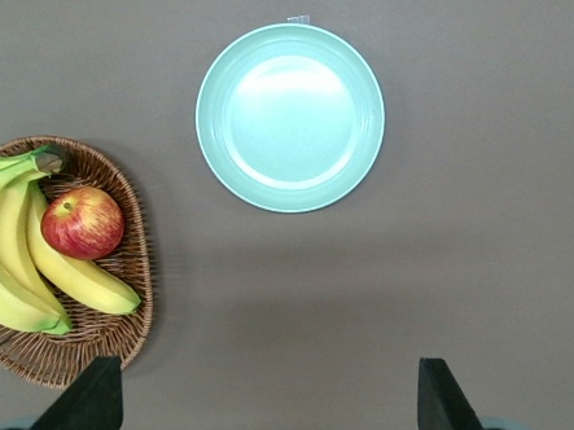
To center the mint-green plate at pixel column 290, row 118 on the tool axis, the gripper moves 0.4 cm to the left and 9.4 cm up.
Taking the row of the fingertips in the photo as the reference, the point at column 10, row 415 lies below it.
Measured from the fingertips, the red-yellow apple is 39.3 cm away.
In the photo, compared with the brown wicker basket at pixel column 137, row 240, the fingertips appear lower.
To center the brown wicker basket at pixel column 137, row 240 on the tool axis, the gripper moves 17.0 cm to the left and 3.7 cm down.
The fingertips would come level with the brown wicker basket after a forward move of 37.8 cm.
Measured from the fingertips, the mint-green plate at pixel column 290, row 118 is 40.2 cm away.
